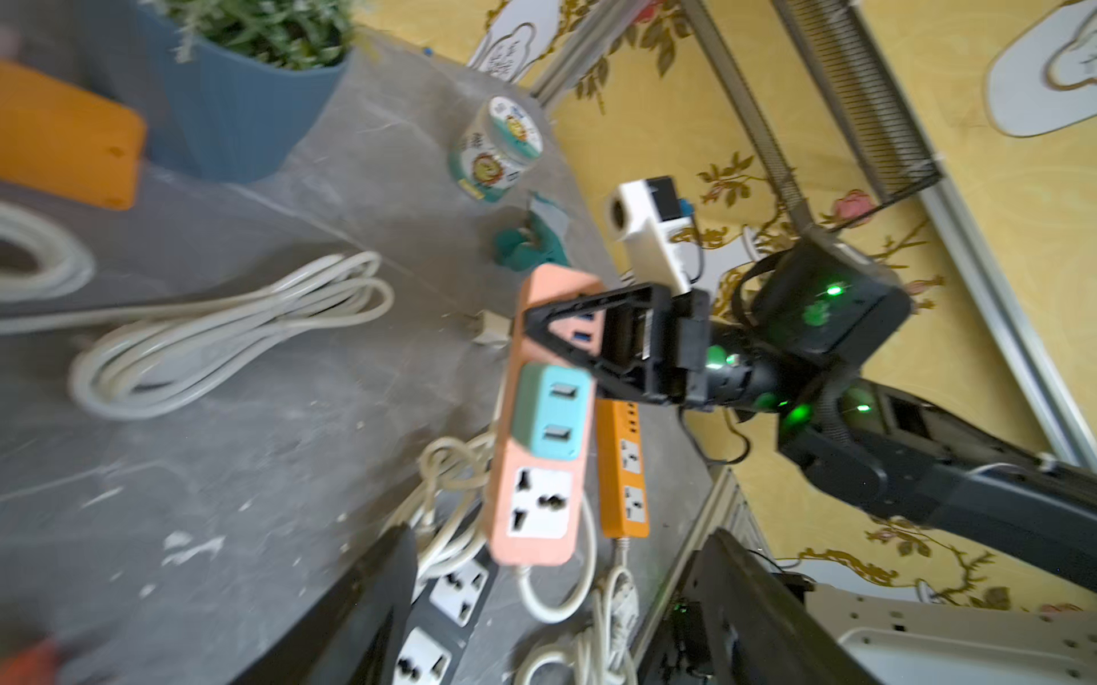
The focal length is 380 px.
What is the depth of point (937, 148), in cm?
46.2
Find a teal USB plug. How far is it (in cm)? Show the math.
Pixel: (550, 419)
Opposite edges: (514, 406), (589, 418)
Span in pixels = √((589 − 514)² + (418 − 406)²) = 76 px
Real span ≈ 3.9 cm
Depth = focal length × real span ÷ span in pixels = 380 × 3.9 ÷ 76 = 19.5 cm
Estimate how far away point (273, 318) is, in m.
0.260
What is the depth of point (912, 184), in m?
0.454
